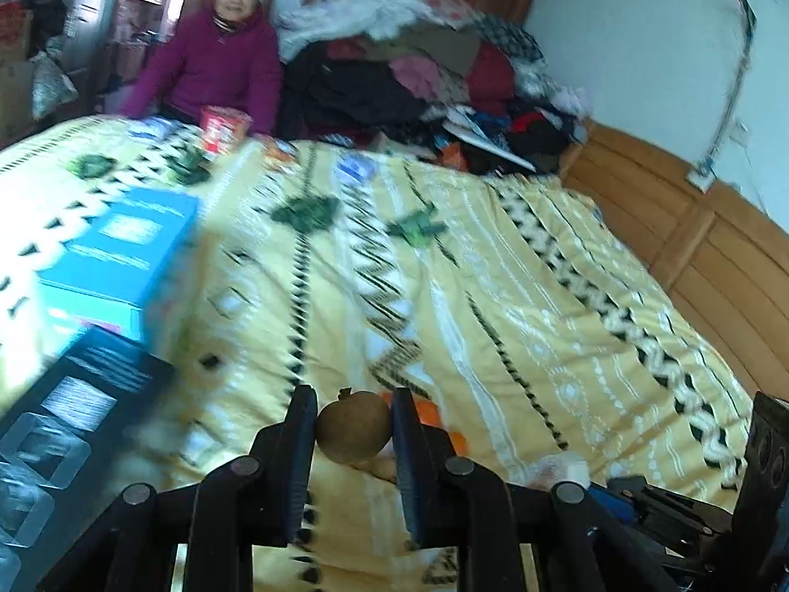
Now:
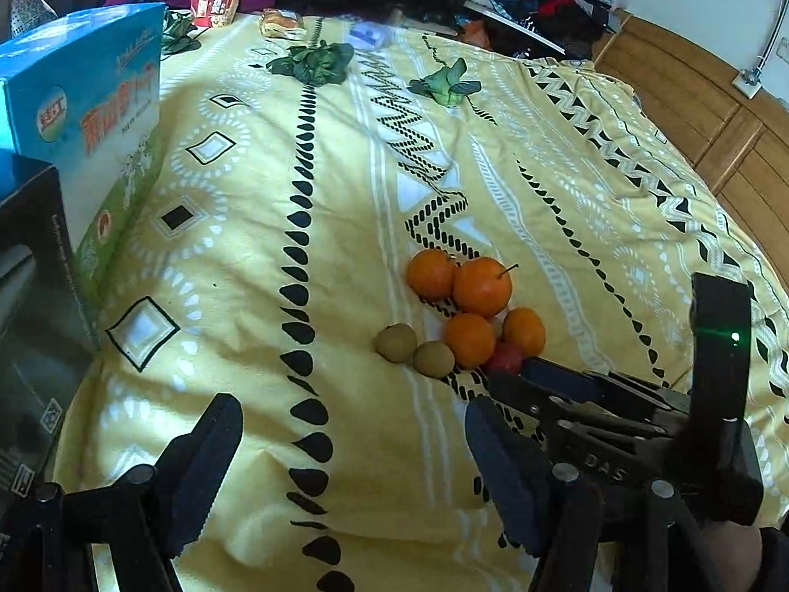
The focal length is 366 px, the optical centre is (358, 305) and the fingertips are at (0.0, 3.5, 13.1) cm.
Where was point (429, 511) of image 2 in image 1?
[375, 557]
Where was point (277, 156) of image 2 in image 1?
[278, 315]
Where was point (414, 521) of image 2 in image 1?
[366, 562]
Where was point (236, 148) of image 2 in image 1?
[249, 307]
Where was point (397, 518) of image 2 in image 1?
[356, 559]
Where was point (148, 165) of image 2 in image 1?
[187, 319]
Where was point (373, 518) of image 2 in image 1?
[341, 558]
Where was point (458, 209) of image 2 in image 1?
[411, 358]
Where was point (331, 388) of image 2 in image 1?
[318, 483]
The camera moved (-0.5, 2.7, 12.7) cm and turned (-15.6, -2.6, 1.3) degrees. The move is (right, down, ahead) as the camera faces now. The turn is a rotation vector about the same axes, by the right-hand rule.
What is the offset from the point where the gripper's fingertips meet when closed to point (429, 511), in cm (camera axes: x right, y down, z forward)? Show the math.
Match in image 1: (375, 557)
Lens distortion: too large to triangulate
Depth ≈ 14.8 cm
Right of the camera ≈ 3.3 cm
Down from the camera ≈ 9.5 cm
From the fingertips = (right, down, depth) − fingertips = (3.3, 9.5, 14.8) − (0.0, 3.5, 13.1) = (3.3, 6.0, 1.7) cm
Would closing now pinch that exact spot? no
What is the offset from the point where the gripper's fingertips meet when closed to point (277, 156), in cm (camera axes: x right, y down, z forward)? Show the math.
Match in image 1: (278, 315)
Lens distortion: too large to triangulate
Depth ≈ 29.6 cm
Right of the camera ≈ -7.1 cm
Down from the camera ≈ -13.1 cm
From the fingertips = (right, down, depth) − fingertips = (-7.1, -13.1, 29.6) − (0.0, 3.5, 13.1) = (-7.1, -16.6, 16.5) cm
Would closing now pinch that exact spot? no
